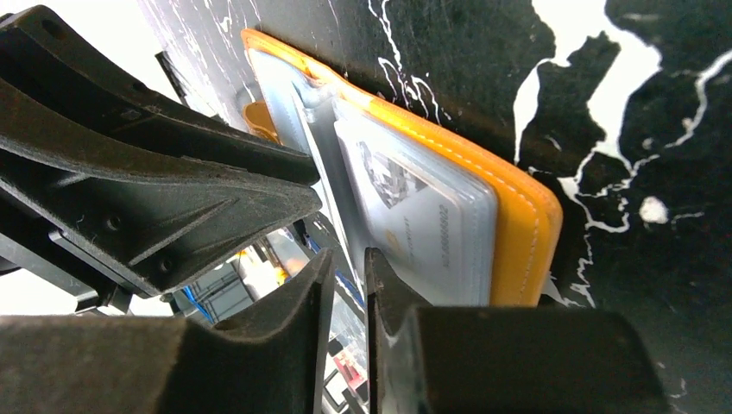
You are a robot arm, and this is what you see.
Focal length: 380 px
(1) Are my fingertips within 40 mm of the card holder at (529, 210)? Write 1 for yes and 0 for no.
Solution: 0
